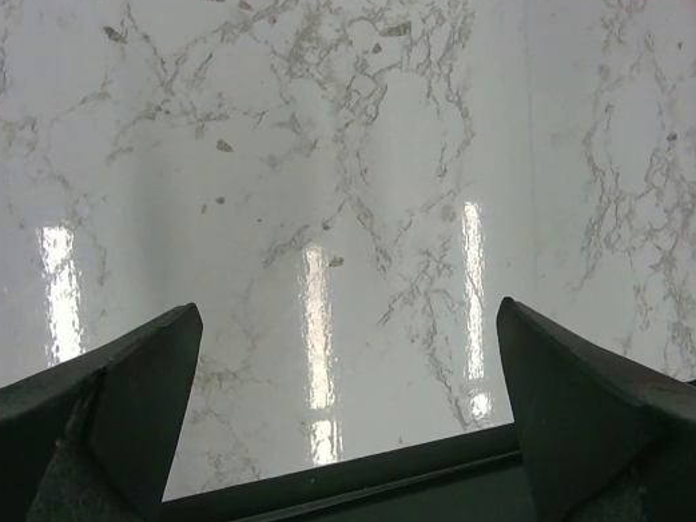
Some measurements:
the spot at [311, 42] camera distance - 34.1 cm
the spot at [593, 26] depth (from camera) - 42.5 cm
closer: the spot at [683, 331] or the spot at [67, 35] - the spot at [67, 35]
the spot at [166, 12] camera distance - 30.8 cm
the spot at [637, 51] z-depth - 44.5 cm
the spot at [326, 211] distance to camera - 35.1 cm
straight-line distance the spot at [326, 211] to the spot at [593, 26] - 28.2 cm
